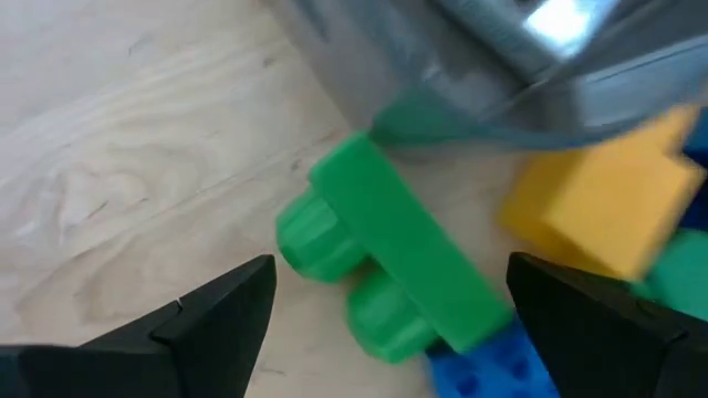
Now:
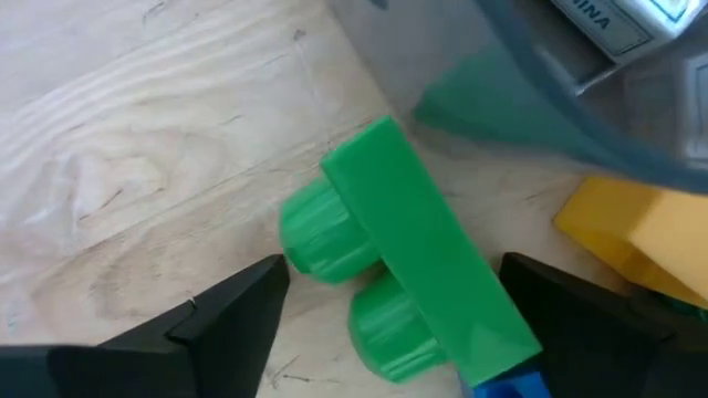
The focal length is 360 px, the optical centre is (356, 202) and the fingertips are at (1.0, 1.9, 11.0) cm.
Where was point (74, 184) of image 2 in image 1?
[61, 197]
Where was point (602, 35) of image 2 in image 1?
[521, 63]
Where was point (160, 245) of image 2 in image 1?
[144, 252]
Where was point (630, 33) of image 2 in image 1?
[536, 61]
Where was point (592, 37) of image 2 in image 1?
[511, 63]
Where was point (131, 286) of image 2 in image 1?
[114, 292]
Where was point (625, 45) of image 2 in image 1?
[536, 69]
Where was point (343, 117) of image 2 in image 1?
[309, 132]
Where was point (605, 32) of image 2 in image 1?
[520, 60]
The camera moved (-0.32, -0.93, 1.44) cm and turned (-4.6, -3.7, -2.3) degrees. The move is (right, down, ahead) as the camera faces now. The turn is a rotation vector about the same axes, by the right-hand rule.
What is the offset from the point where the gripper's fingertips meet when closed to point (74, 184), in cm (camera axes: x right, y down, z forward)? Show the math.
Match in image 1: (61, 197)
Lens distortion: small
Corrected for the turn = (61, 197) rotated by (4.6, 3.7, 2.3) degrees = (97, 158)
Parallax in y = 158 − 184 = -26 px
Pixels from centre = 158 − 202 = -44 px
Depth = (focal length × move down − pixels from centre × move ahead) / parallax = (360 × (-0.93) − (-44) × 1.44) / (-26) = (-334.8 − (-63.36)) / (-26) = -271.44 / (-26) = 10.4 cm
Right of the camera ≈ -8.3 cm
Down from the camera ≈ -0.6 cm
From the fingertips = (right, down, depth) − fingertips = (-8.3, -0.6, 10.4) − (1.0, 1.9, 11.0) = (-9.3, -2.5, -0.6) cm
If I closed now, would that point be between the fingertips? no
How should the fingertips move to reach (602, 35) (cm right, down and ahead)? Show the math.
Match in image 1: (521, 63)
Lens distortion: small
Corrected for the turn = (521, 63) rotated by (4.6, 3.7, 2.3) degrees = (563, 31)
Parallax in x = 563 − 602 = -39 px
Pixels from centre = 563 − 356 = 207 px
Depth = (focal length × move right − pixels from centre × move ahead) / parallax = (360 × (-0.32) − 207 × 1.44) / (-39) = (-115.2 − 298.08) / (-39) = -413.28 / (-39) = 10.6 cm
Right of the camera = (x − centre x) × depth / focal length = (602 − 356) × 10.6 / 360 = 7.2 cm
Down from the camera = (y − centre y) × depth / focal length = (35 − 202) × 10.6 / 360 = -4.9 cm
From the fingertips = (right, down, depth) − fingertips = (7.2, -4.9, 10.6) − (1.0, 1.9, 11.0) = (6.2, -6.8, -0.4) cm
If I closed now, would that point be between the fingertips? no
